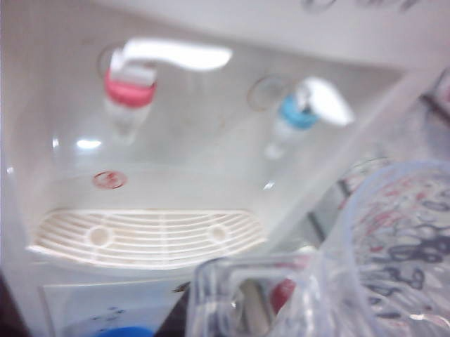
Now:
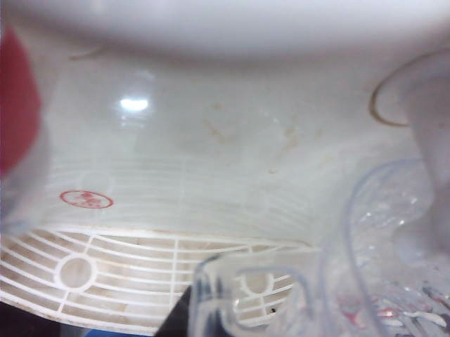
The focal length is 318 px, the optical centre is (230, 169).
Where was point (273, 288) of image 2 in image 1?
[230, 238]
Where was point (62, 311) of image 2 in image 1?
[95, 259]
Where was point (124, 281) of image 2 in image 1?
[131, 240]
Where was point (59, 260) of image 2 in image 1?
[87, 230]
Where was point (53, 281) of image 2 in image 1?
[85, 242]
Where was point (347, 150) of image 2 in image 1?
[245, 128]
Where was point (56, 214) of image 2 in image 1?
[86, 198]
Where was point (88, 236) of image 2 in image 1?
[103, 216]
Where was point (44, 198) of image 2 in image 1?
[84, 182]
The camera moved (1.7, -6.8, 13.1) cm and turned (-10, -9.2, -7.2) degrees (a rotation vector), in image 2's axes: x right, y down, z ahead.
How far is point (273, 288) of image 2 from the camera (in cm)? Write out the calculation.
Same point in image 1: (230, 238)
Lens distortion: small
With the camera's turn undone = (230, 238) rotated by (10, 9.2, 7.2) degrees = (276, 185)
Shift in y = 185 - 288 = -103 px
Pixels from centre = 185 - 169 = 16 px
Depth = (focal length * move down - pixels from centre * move ahead) / shift = (318 * (-6.8) - 16 * 13.1) / (-103) = (-2162.4 - 209.6) / (-103) = -2372 / (-103) = 23.0 cm
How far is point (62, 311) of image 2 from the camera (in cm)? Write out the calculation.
Same point in image 1: (95, 259)
Lens distortion: small
With the camera's turn undone = (95, 259) rotated by (10, 9.2, 7.2) degrees = (149, 185)
Shift in y = 185 - 311 = -126 px
Pixels from centre = 185 - 169 = 16 px
Depth = (focal length * move down - pixels from centre * move ahead) / shift = (318 * (-6.8) - 16 * 13.1) / (-126) = (-2162.4 - 209.6) / (-126) = -2372 / (-126) = 18.8 cm
